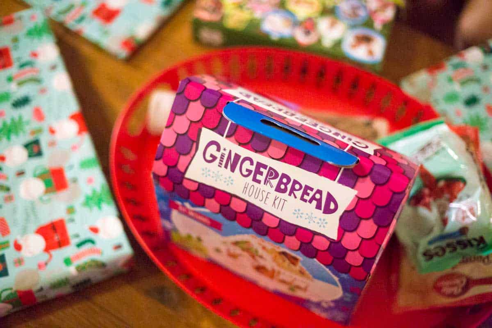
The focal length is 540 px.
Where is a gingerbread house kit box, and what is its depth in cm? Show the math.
Pixel: (276, 194)
Edges: (164, 130), (381, 253)
Apparent size = √((381 - 164)² + (253 - 130)²) = 249 px
Physical size ≈ 19.8 cm
Depth = focal length · physical size / apparent size = 540 · 19.8 / 249 = 42.9 cm
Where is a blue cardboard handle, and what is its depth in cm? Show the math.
Pixel: (288, 135)
Edges: (224, 108), (355, 164)
Apparent size = √((355 - 224)² + (164 - 108)²) = 142 px
Physical size ≈ 10.9 cm
Depth = focal length · physical size / apparent size = 540 · 10.9 / 142 = 41.5 cm
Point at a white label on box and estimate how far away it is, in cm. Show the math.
Pixel: (270, 184)
Edges: (194, 154), (341, 213)
Apparent size = √((341 - 194)² + (213 - 154)²) = 158 px
Physical size ≈ 12.3 cm
Depth = focal length · physical size / apparent size = 540 · 12.3 / 158 = 42.0 cm
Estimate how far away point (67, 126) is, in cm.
58.4
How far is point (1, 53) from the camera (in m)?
0.625
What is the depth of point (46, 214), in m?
0.529
